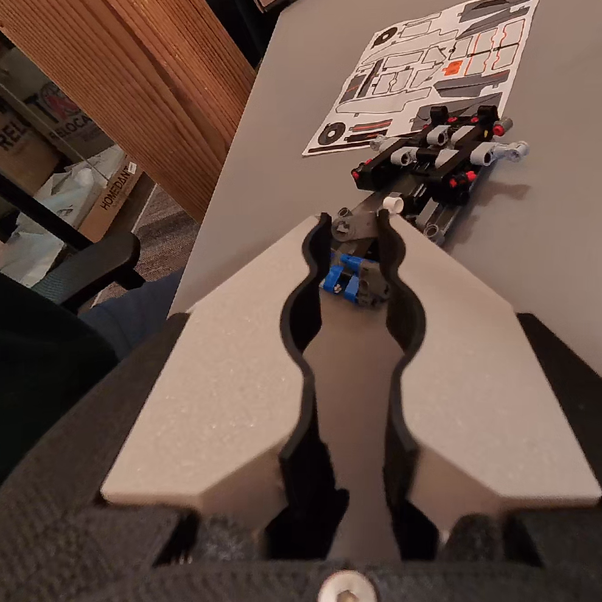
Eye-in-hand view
1. Identify whichever of the surface at (68, 507) and the surface at (386, 171) lies farther from the camera.
the surface at (386, 171)
2. quick check: the surface at (490, 38) or the surface at (427, 0) closer to cam?
the surface at (490, 38)
3. Please estimate how far the surface at (157, 304) lies from the surface at (331, 96). I need it in cm.
about 24.0 centimetres
4. I need to know if the surface at (383, 528) is closer than 23 centimetres to the camera.
yep
5. how far away is the surface at (427, 0) from the surface at (68, 507)
I need it in cm.
about 46.5 centimetres
